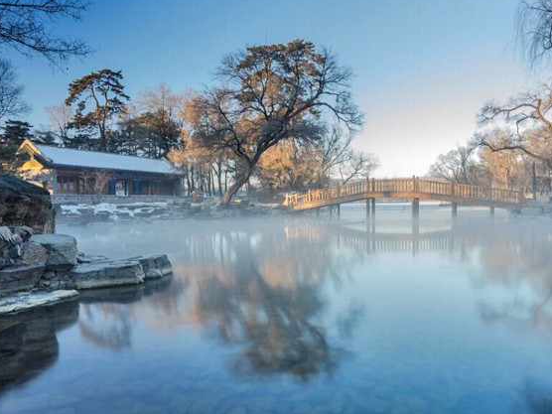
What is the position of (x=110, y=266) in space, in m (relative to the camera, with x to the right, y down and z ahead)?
(-2.90, 1.06, 7.26)

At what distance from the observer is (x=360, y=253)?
10.5 m

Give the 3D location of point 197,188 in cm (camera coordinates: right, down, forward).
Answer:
(-928, -226, 4787)

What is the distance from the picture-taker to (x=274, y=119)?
78.2ft

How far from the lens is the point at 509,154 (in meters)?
36.2

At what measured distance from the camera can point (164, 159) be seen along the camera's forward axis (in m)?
38.5

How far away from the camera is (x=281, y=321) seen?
4.80m

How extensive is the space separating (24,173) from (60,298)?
27621 mm

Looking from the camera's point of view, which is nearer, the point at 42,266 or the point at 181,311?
the point at 181,311

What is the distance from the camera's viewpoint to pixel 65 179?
30.2m

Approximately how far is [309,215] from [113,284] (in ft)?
74.2

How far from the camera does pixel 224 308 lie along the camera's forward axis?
560 centimetres

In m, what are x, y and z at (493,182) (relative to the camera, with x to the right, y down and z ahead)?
(26.14, -2.97, 43.61)

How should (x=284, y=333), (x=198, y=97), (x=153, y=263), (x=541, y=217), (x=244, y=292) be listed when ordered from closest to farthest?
1. (x=284, y=333)
2. (x=244, y=292)
3. (x=153, y=263)
4. (x=541, y=217)
5. (x=198, y=97)

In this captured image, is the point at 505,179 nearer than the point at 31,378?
No

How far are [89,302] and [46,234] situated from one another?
227 cm

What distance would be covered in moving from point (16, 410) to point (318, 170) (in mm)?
30494

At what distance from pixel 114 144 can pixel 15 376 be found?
40.8 m

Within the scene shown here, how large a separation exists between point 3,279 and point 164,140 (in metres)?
35.0

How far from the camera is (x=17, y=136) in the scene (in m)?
33.7

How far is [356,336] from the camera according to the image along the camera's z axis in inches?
165

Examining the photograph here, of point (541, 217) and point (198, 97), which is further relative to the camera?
point (198, 97)

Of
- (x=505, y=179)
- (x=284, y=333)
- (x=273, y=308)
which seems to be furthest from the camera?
(x=505, y=179)
